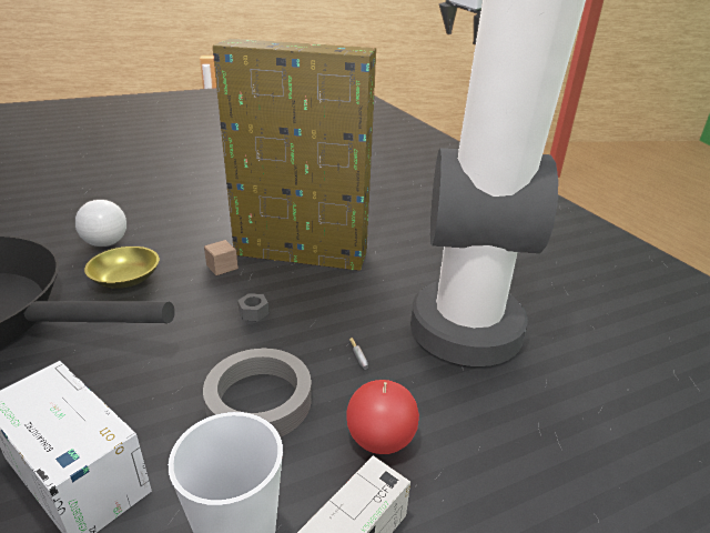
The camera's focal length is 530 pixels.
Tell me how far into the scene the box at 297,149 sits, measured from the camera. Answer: about 65.9 cm
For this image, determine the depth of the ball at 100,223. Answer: about 72.9 cm
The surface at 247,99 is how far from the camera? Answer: about 63.8 cm
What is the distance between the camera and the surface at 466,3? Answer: about 86.6 cm
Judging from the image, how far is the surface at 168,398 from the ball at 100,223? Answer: about 32.5 cm
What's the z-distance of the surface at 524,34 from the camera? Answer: about 39.6 cm
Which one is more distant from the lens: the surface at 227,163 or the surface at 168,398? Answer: the surface at 227,163
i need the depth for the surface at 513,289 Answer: about 70.7 cm
